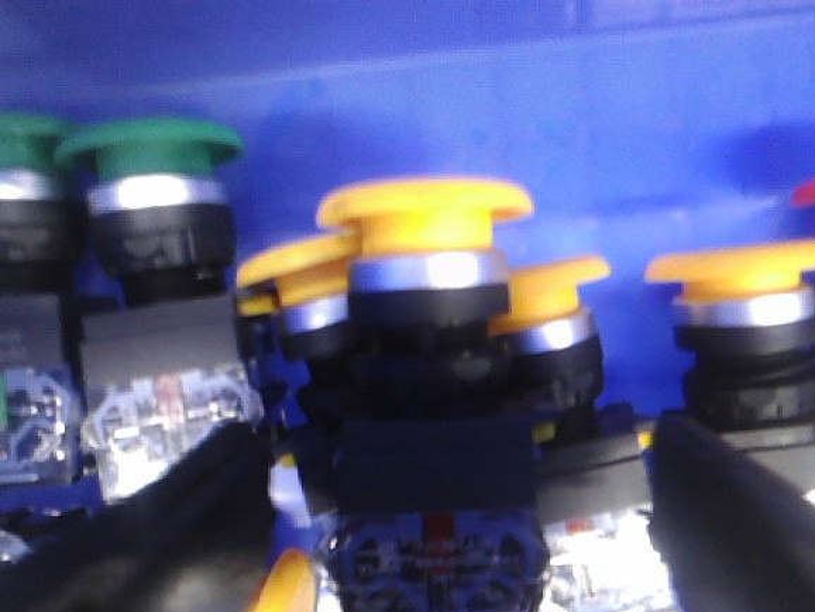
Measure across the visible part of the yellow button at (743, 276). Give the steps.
Actual size ≈ 1.0 cm
Edges: (740, 248), (746, 297)
Size in pixels = √((746 − 740)² + (297 − 248)²) = 49 px
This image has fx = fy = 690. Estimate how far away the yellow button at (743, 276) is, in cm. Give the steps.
Distance = focal length × actual size / size in pixels = 690 × 1.0 / 49 = 14.1 cm
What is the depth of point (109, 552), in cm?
7.3
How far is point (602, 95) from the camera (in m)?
0.175
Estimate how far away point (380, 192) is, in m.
0.114
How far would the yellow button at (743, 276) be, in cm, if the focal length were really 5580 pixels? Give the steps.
Distance = focal length × actual size / size in pixels = 5580 × 1.0 / 49 = 113.9 cm
